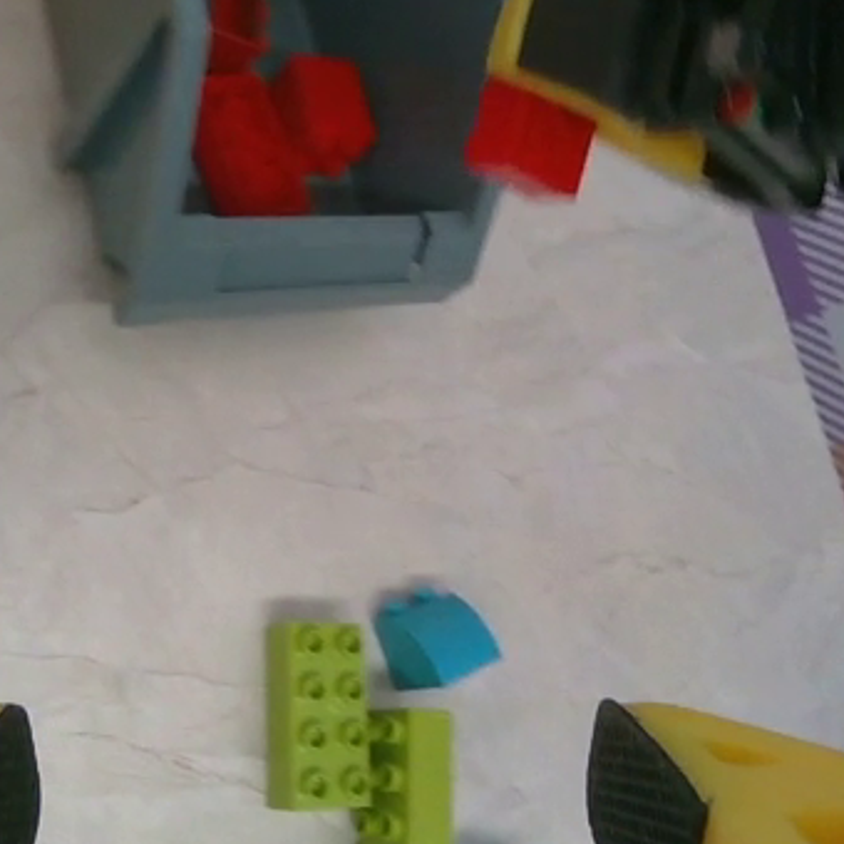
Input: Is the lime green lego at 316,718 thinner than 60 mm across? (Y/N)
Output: Y
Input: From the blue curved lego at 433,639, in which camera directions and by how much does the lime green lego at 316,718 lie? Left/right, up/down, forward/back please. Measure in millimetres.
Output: left: 44, then down: 21, then back: 26
